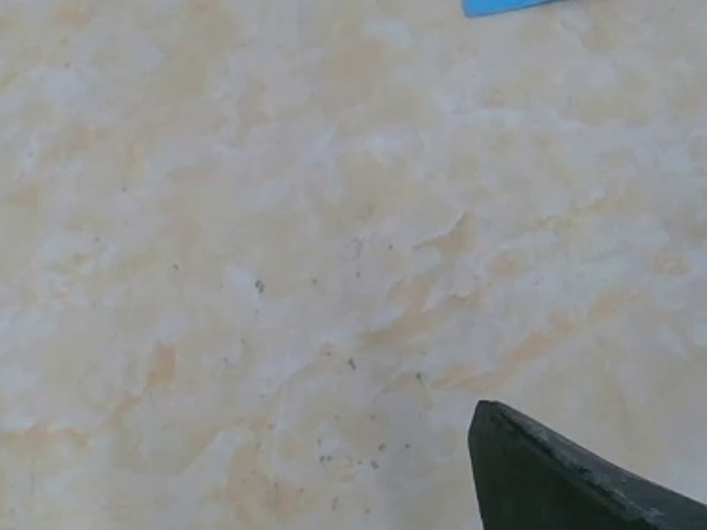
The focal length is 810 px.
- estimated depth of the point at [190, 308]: 0.365 m
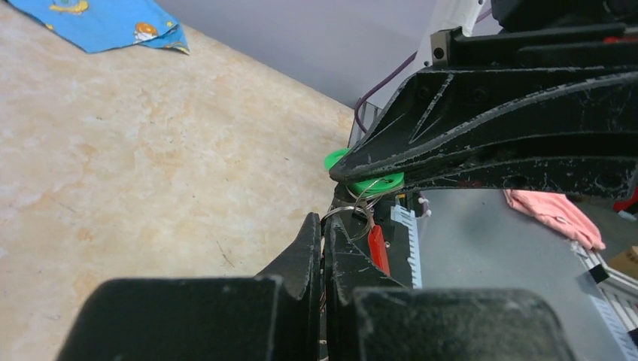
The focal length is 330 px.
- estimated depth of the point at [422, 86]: 0.172 m
